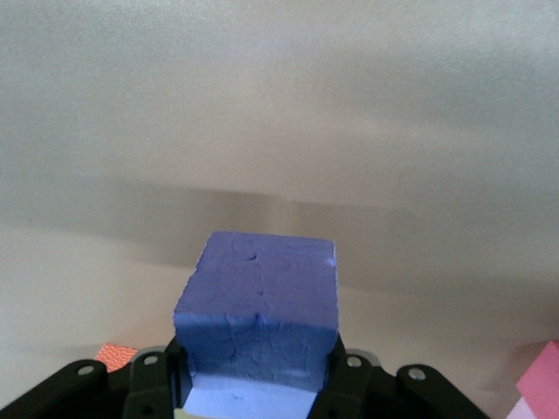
width (the purple block at column 257, row 309) ... 2.4 inches
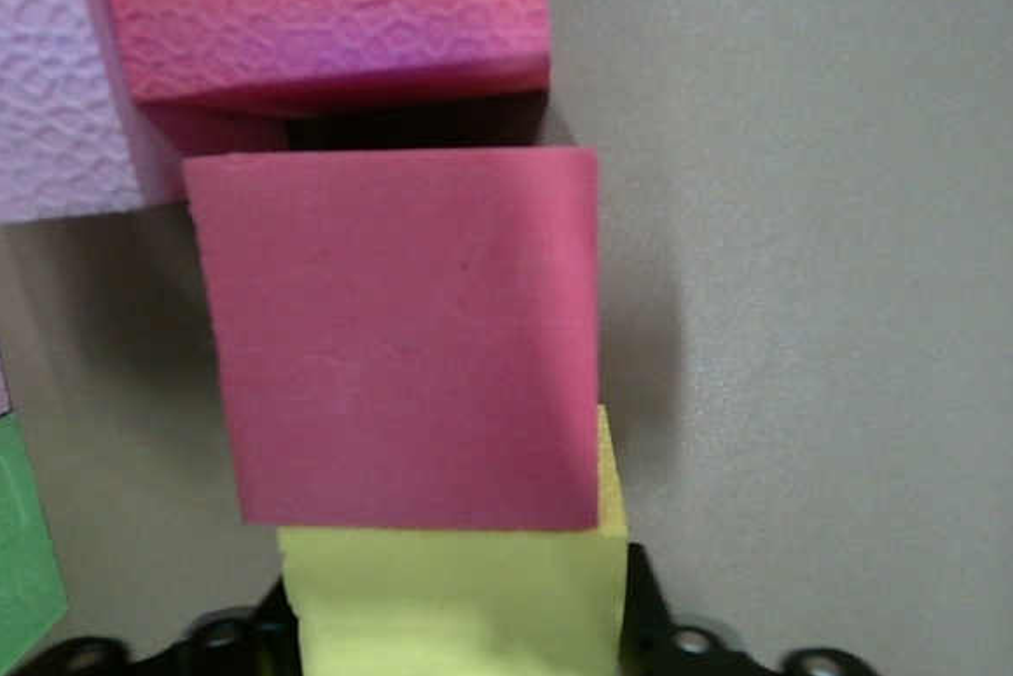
width (the pink block at column 402, row 296) ... 2.2 inches
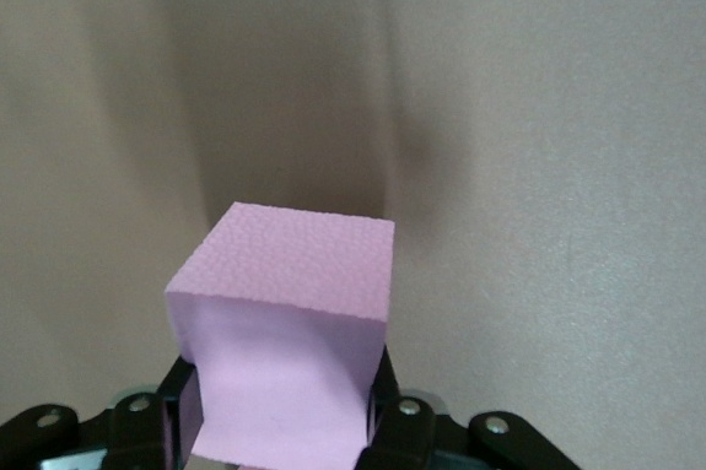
width (the end pink block at column 279, row 302) ... 2.2 inches
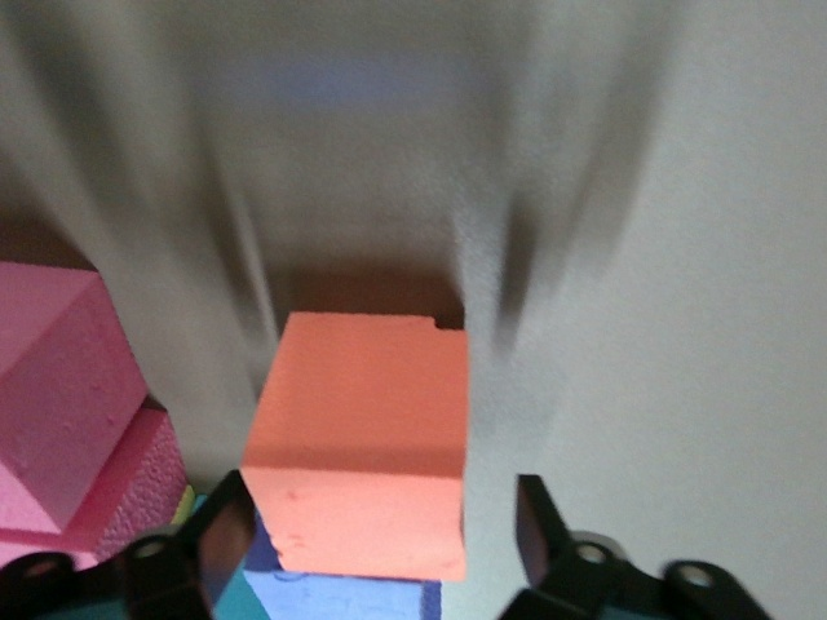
width (the orange block at column 354, row 461) ... 2.2 inches
